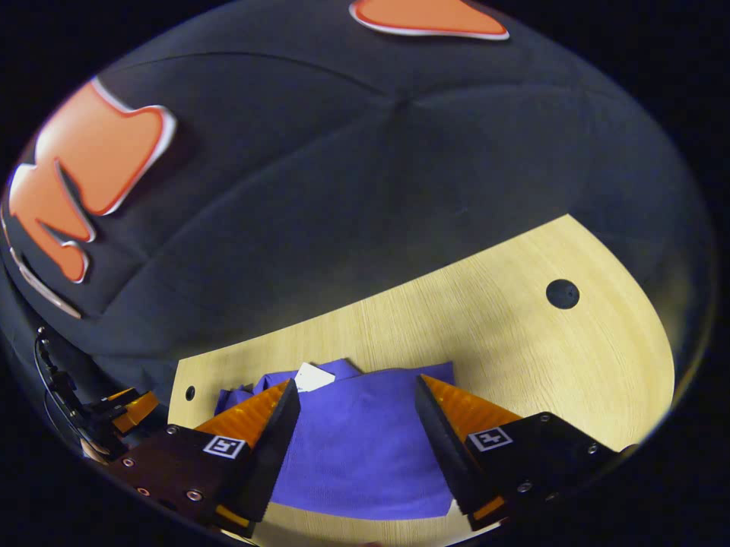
The distance between the lens and pixel [192, 376] is 19.6 in.
The distance between the lens and pixel [408, 210] is 10.4 in.
The distance between the lens and pixel [185, 294] is 11.6 in.
The distance between the lens and pixel [306, 245] is 10.8 in.
